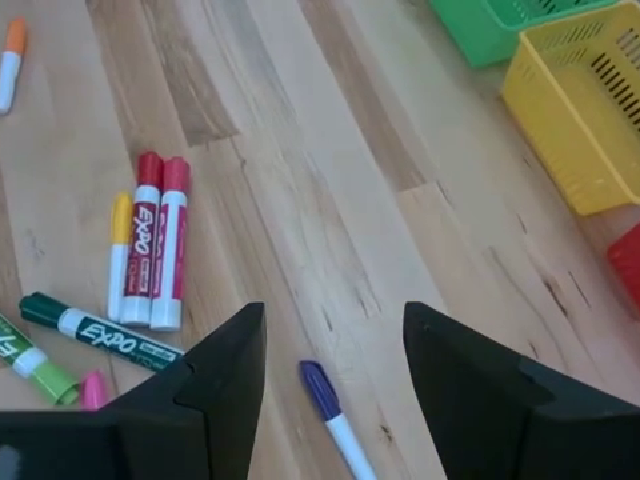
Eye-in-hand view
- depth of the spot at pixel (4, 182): 29.0 centimetres
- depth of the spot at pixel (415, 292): 30.6 centimetres
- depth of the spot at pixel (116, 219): 28.3 centimetres
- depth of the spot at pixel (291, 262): 30.1 centimetres
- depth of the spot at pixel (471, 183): 34.4 centimetres
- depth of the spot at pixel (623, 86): 37.6 centimetres
